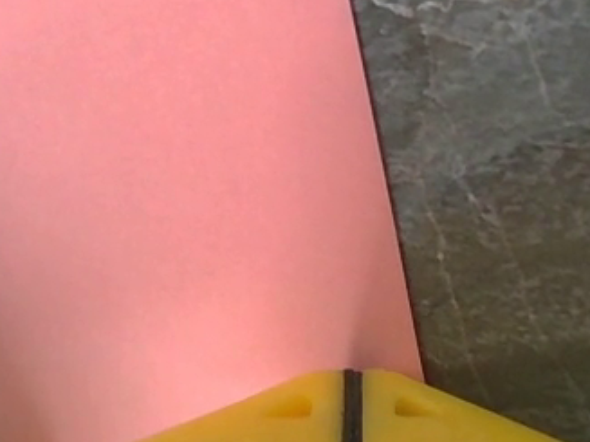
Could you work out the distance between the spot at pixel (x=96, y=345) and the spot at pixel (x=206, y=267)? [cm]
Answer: 2.7
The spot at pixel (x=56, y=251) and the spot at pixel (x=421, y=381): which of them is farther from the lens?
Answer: spot at pixel (x=56, y=251)
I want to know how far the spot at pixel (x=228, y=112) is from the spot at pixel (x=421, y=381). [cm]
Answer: 4.2
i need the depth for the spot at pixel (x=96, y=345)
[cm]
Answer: 11.5
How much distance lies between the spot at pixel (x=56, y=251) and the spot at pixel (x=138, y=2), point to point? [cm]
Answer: 4.2
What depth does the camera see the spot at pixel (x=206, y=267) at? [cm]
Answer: 10.0
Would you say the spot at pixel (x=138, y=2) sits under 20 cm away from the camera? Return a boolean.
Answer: true
